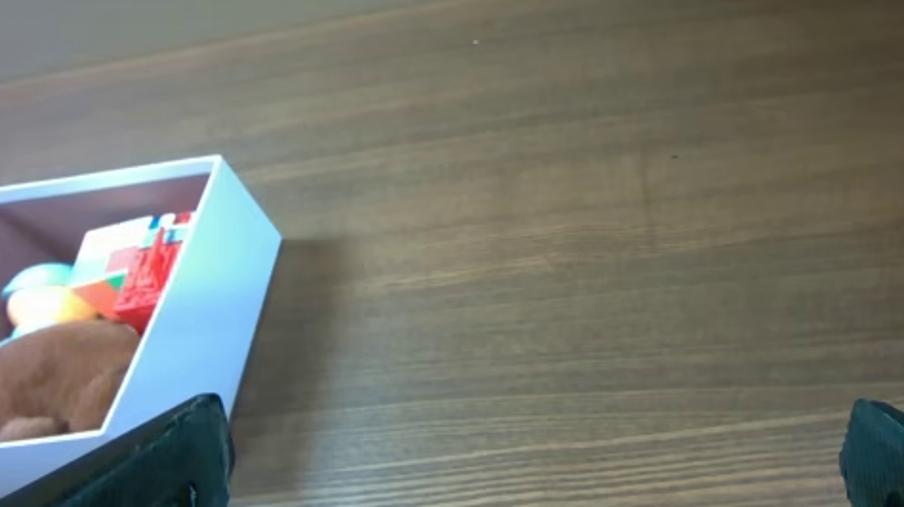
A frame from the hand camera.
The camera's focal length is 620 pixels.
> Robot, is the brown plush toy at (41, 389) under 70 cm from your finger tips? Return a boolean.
True
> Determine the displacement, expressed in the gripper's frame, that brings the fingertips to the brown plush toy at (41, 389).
28.4 cm left / 17.0 cm down / 19.6 cm forward
